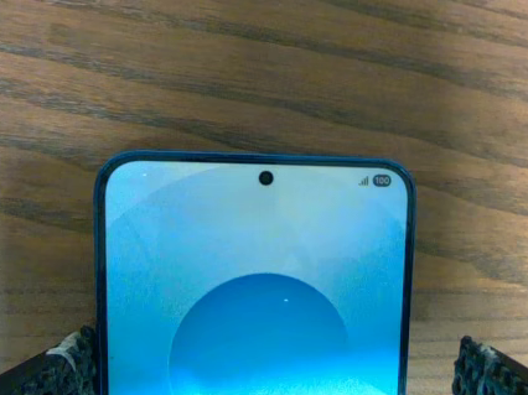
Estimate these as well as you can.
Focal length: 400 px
Right now, the phone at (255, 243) is 3.0 cm from the gripper tips.
